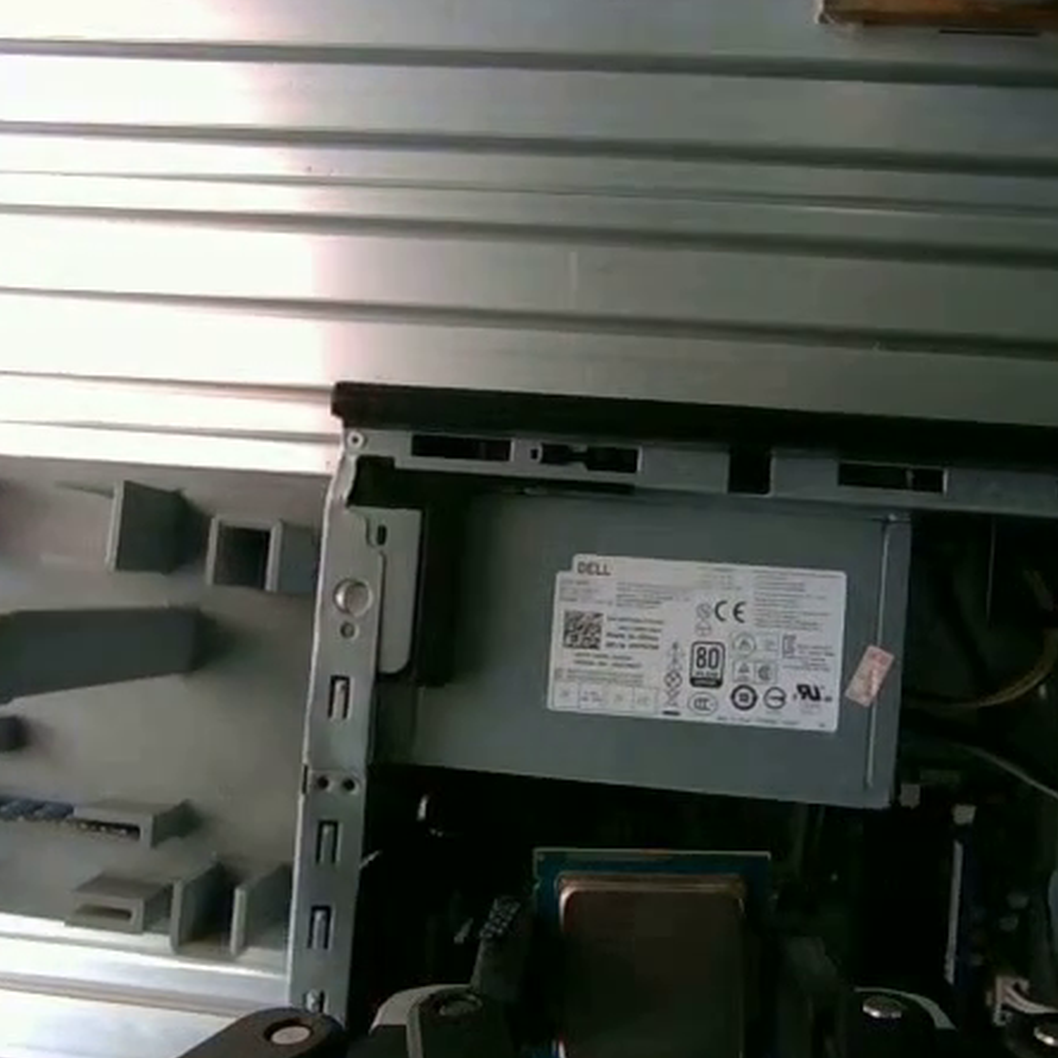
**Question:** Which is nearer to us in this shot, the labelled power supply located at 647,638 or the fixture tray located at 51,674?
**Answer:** The labelled power supply sits closer.

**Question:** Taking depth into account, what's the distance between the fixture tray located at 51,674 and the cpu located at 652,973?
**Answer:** approx 26.0 cm

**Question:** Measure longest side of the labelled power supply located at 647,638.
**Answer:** Approximately 12.8 cm.

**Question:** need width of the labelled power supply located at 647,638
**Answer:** Just about 8.0 cm.

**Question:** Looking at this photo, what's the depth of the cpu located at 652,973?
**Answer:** Approximately 14.9 cm.

